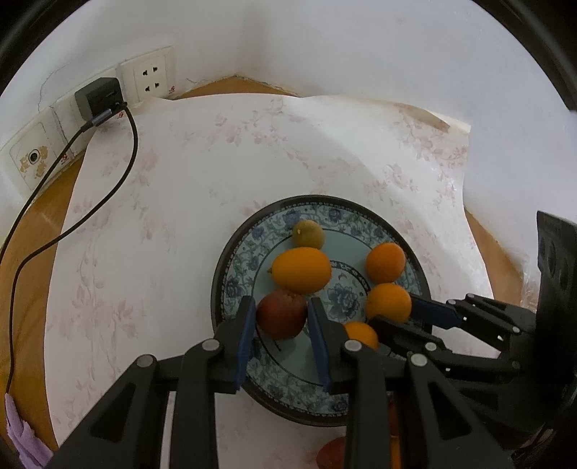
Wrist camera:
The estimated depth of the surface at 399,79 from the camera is 21.1 centimeters.
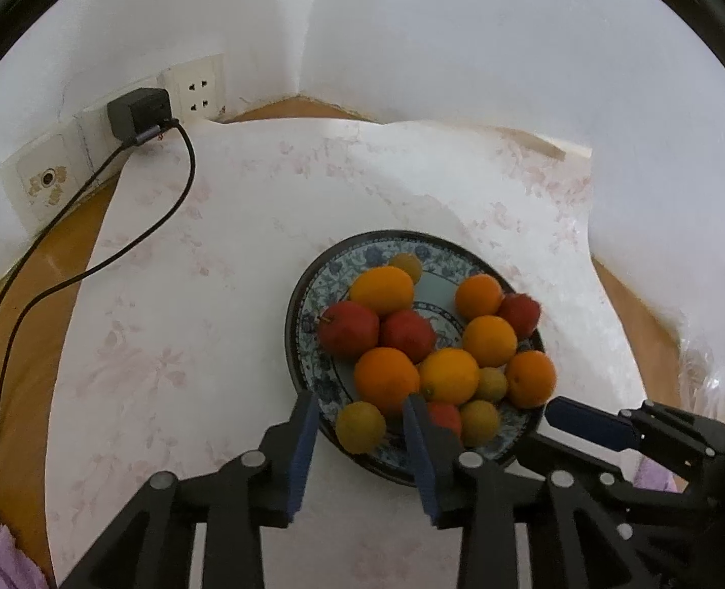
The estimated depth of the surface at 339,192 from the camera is 27.2 centimeters.
